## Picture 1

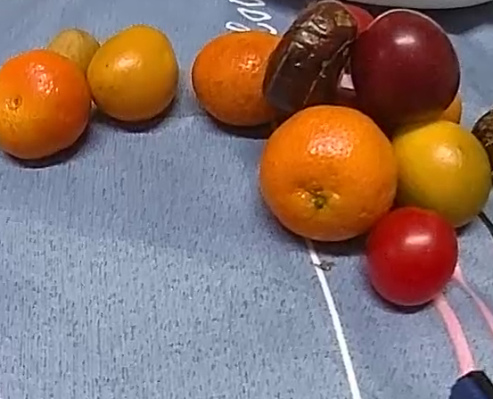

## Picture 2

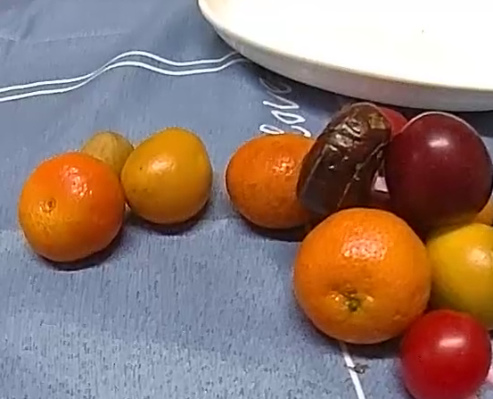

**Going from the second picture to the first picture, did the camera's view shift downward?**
yes

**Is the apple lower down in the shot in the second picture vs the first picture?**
yes

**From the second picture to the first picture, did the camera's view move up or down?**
down

